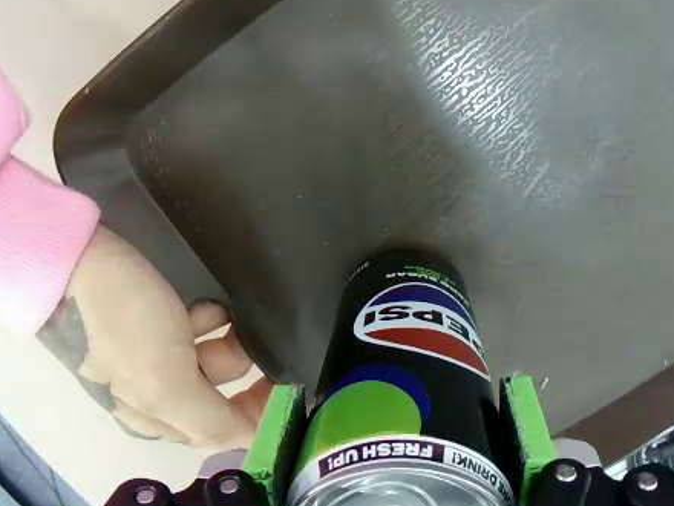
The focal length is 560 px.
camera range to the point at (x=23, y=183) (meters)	0.171
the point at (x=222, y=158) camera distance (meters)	0.230
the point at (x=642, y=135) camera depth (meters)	0.214
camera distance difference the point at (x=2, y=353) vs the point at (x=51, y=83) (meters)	0.108
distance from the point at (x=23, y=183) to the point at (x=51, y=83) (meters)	0.270
